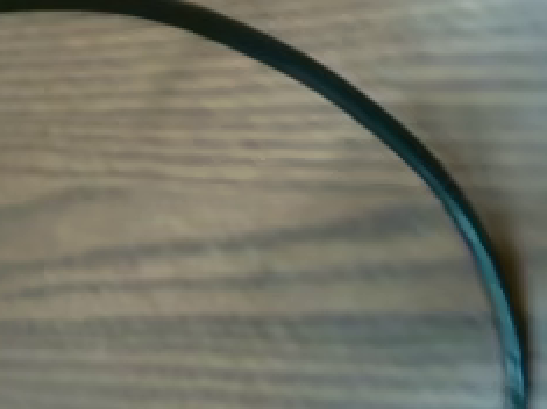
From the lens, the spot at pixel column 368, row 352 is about 7.1 inches away.
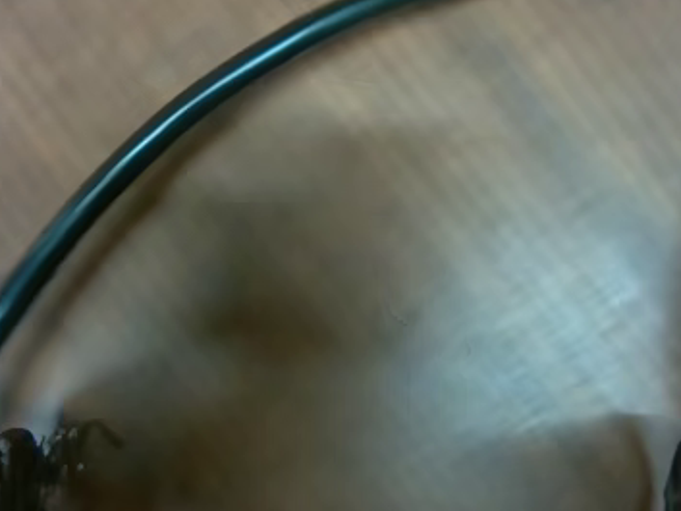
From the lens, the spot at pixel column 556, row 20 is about 4.3 inches away.
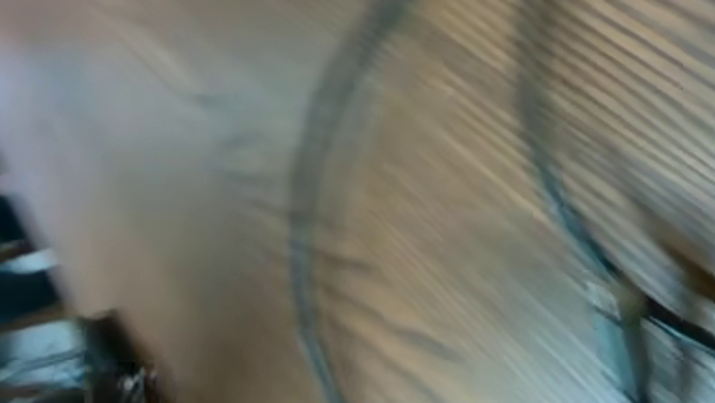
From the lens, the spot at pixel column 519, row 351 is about 7.3 inches away.
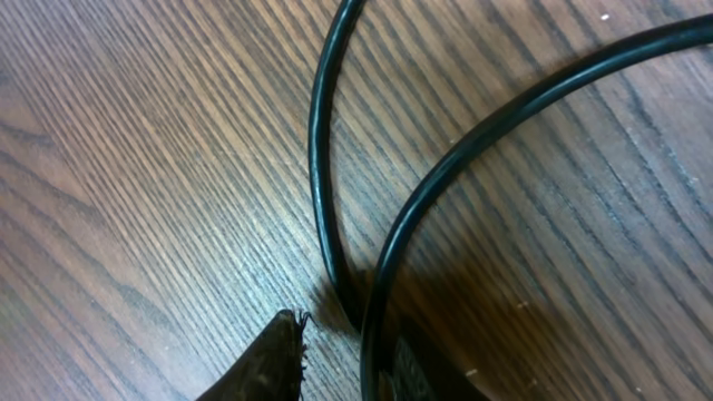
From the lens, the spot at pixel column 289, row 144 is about 4.0 inches away.
